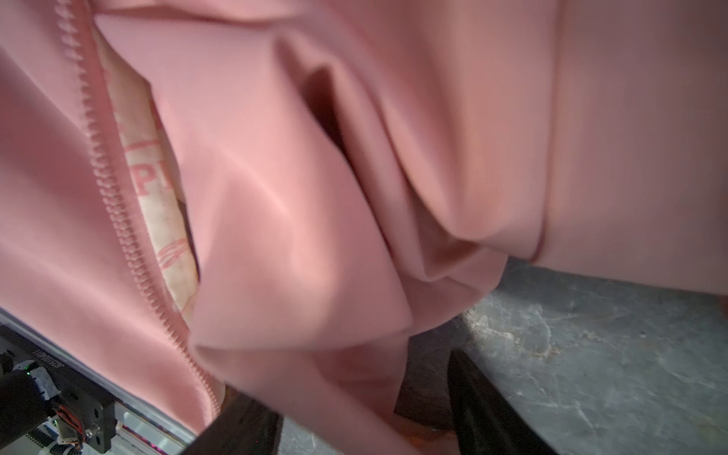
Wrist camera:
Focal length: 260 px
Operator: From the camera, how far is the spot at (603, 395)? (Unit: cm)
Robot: 12.4 centimeters
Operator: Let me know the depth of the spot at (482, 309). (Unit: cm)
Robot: 13.4 centimeters
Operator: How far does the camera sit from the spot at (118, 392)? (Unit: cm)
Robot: 26.4 centimeters
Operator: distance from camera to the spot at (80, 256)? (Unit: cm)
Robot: 11.2 centimeters
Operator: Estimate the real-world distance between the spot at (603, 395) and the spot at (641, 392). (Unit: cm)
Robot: 1.5 centimeters
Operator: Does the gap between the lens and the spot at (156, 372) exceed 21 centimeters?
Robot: no
